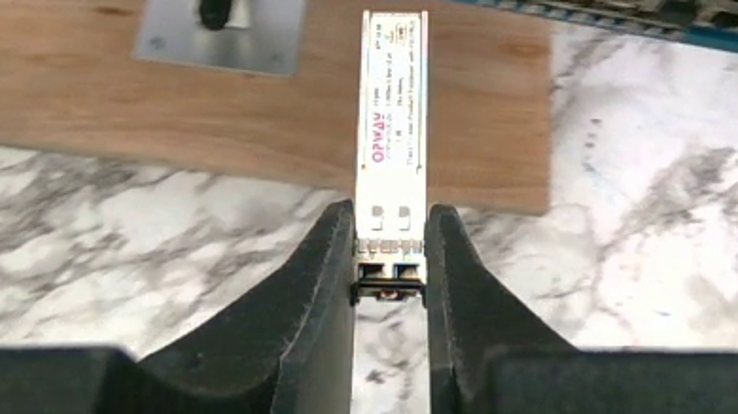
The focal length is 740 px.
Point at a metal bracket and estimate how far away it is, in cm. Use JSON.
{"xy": [260, 38], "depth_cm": 47.8}
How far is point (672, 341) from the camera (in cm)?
45.6
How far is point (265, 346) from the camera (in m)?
0.08
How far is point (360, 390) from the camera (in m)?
0.42
